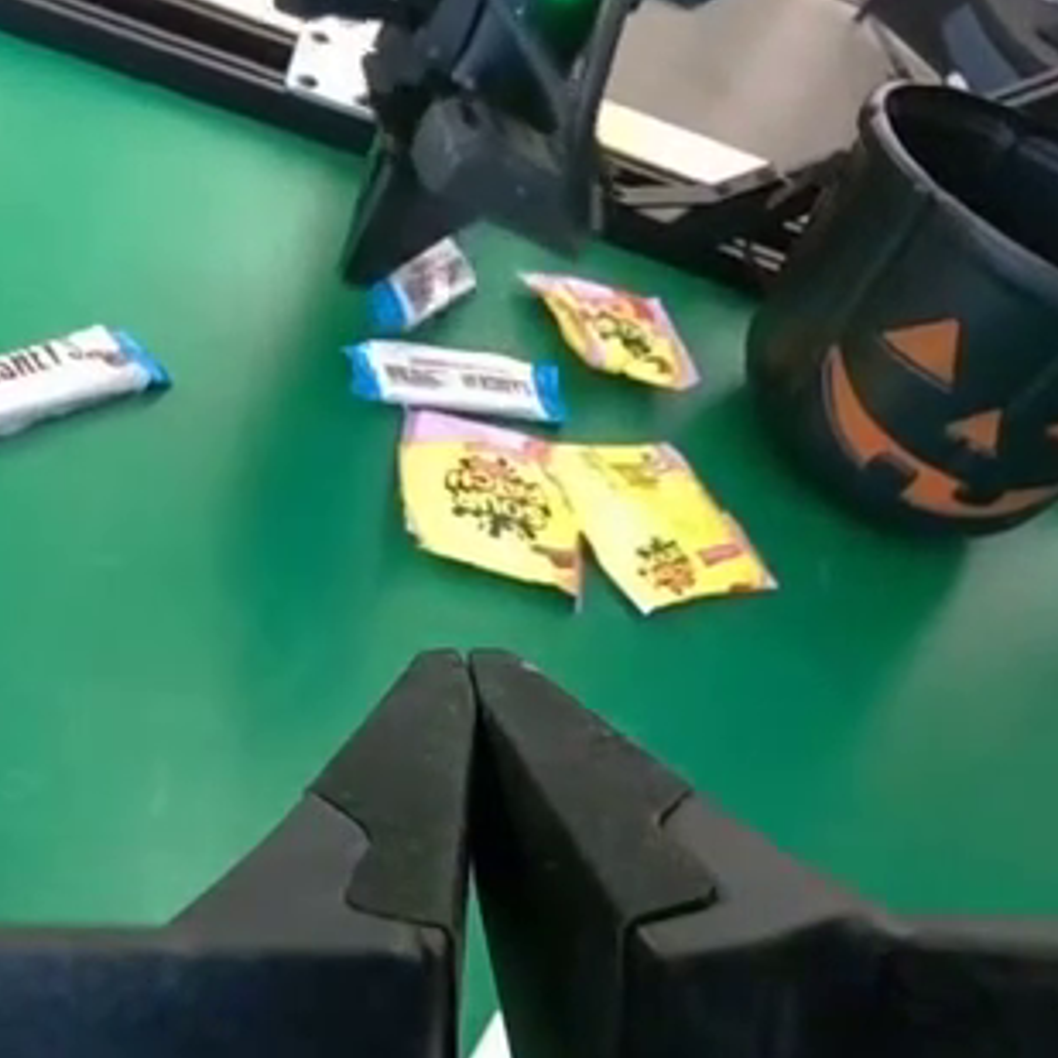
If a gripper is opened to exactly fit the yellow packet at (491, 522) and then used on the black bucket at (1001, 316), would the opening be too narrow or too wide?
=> too narrow
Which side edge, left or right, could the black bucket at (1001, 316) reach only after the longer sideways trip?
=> left
